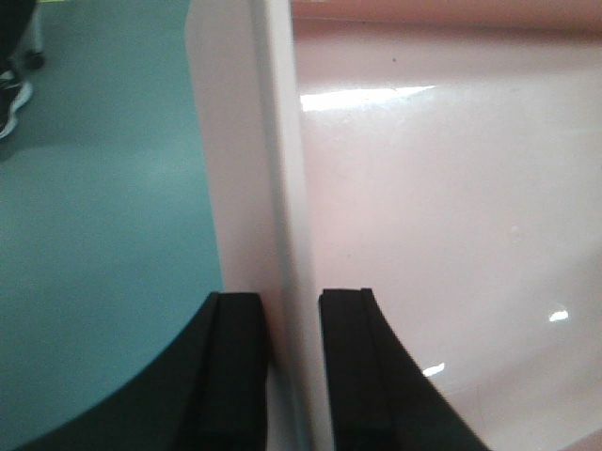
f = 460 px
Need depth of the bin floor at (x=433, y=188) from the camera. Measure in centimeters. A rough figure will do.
24 centimetres
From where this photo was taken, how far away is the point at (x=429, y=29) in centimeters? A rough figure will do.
24 centimetres
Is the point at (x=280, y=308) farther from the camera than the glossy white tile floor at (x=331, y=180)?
Not in frame
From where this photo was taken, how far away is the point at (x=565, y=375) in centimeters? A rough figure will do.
26 centimetres
